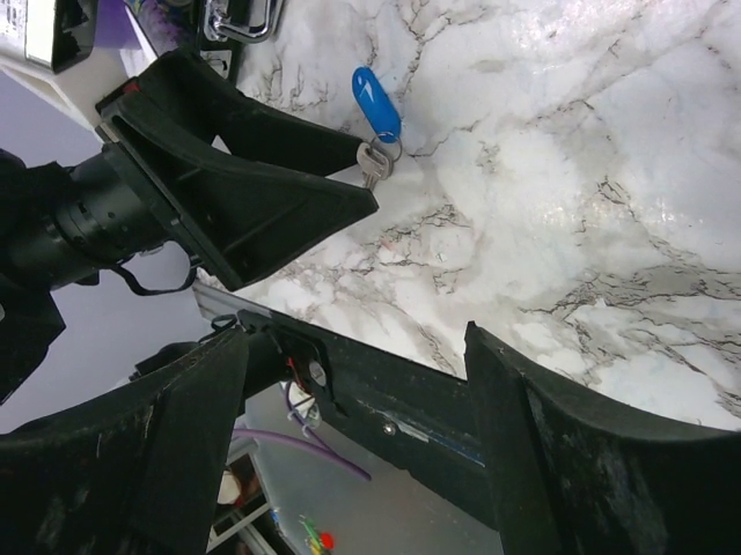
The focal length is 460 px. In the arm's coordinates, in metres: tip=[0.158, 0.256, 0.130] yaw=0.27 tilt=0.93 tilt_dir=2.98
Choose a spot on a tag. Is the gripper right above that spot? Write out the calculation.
Tag: pixel (372, 97)
Spot straight below the gripper: (553, 240)
Offset right in the image ≈ -0.119 m
Offset up in the image ≈ 0.051 m
Image right, in the arm's axes = (cos(yaw), sin(yaw)) = (cos(0.27), sin(0.27)) = (0.964, 0.267)
Image up, in the arm's axes = (-sin(yaw), cos(yaw)) = (-0.267, 0.964)
Move = offset right · image right + offset up · image up = -0.119 · (0.964, 0.267) + 0.051 · (-0.267, 0.964) = (-0.128, 0.017) m
Goal = tip + move = (0.158, 0.256) + (-0.128, 0.017) = (0.030, 0.273) m
Distance to move = √((-0.128)² + 0.017²) = 0.129 m
Lined up (within 0.02 m)? 0.129 ≥ 0.02, so no
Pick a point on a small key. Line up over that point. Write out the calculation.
Small key: pixel (376, 164)
Spot straight below the gripper: (553, 240)
Offset right in the image ≈ -0.116 m
Offset up in the image ≈ 0.013 m
Image right, in the arm's axes = (cos(yaw), sin(yaw)) = (cos(0.27), sin(0.27)) = (0.964, 0.267)
Image up, in the arm's axes = (-sin(yaw), cos(yaw)) = (-0.267, 0.964)
Move = offset right · image right + offset up · image up = -0.116 · (0.964, 0.267) + 0.013 · (-0.267, 0.964) = (-0.115, -0.018) m
Goal = tip + move = (0.158, 0.256) + (-0.115, -0.018) = (0.043, 0.238) m
Distance to move = √((-0.115)² + (-0.018)²) = 0.116 m
Lined up before the move (within 0.02 m)? 0.116 ≥ 0.02, so no
